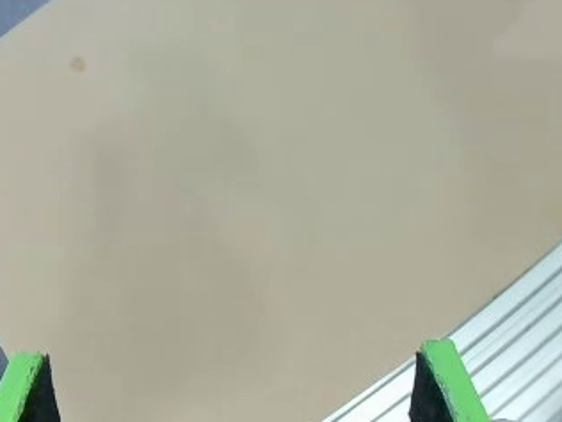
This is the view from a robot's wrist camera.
What's the depth to the spot at (235, 123) (cm)? Roughly is fine. Leave out the unit. Answer: 71
So how far away from us is the spot at (41, 98) in this picture (cm)? Roughly is fine. Leave out the unit. Answer: 73
Quick one: depth of the spot at (8, 340) (cm)? Roughly is fine. Leave out the unit. Answer: 69
How far are the spot at (235, 123) and the spot at (216, 248) from each other (cm)? Roughly is fine. Leave out the unit. Answer: 14
Say the depth of the spot at (216, 248). Report lengths in cm. Roughly is fine. Leave out the unit. Answer: 69
Let me know the depth of the spot at (82, 421). Report lengths in cm. Roughly is fine. Leave out the unit. Answer: 67
how far away is the spot at (8, 292) from the camera in this shot
Report lengths in cm. Roughly is fine. Leave out the unit. Answer: 70
I'd like the distance from the camera to the spot at (555, 408). Report lengths in cm. Roughly is fine. Leave out the unit. Answer: 77
